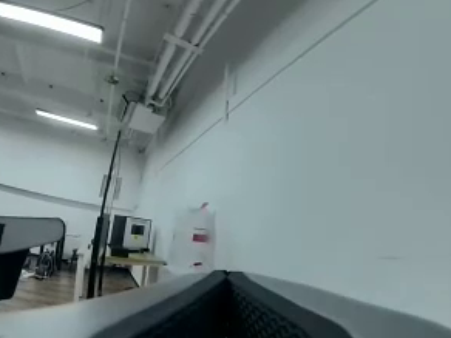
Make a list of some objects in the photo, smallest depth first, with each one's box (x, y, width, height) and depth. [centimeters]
wooden desk: [74, 250, 93, 51]; 223.9 cm
computer monitor: [110, 216, 41, 40]; 273.2 cm

